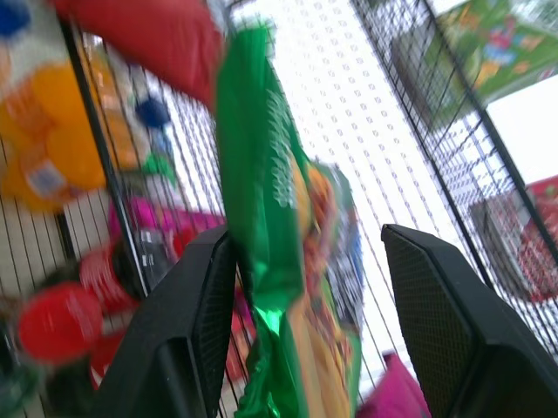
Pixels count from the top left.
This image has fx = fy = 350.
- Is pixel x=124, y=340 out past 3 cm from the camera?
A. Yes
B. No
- A.
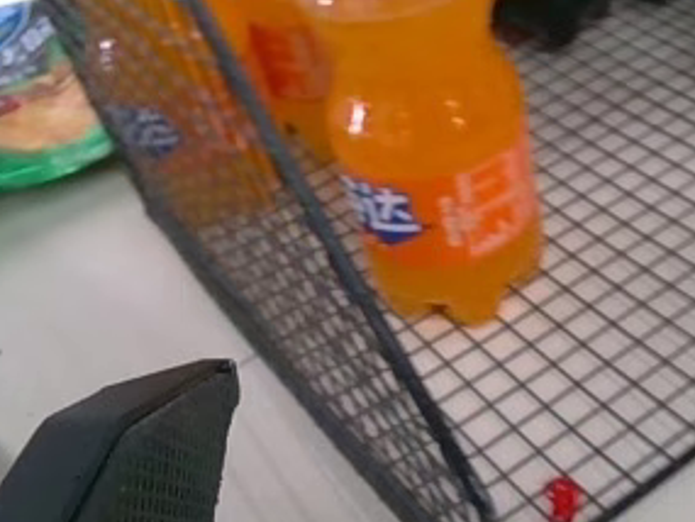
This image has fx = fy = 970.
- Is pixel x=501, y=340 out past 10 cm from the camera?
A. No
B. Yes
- B.
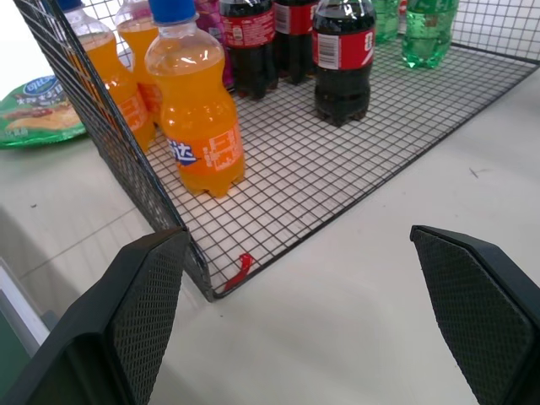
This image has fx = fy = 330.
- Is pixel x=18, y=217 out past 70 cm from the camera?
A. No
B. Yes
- A.
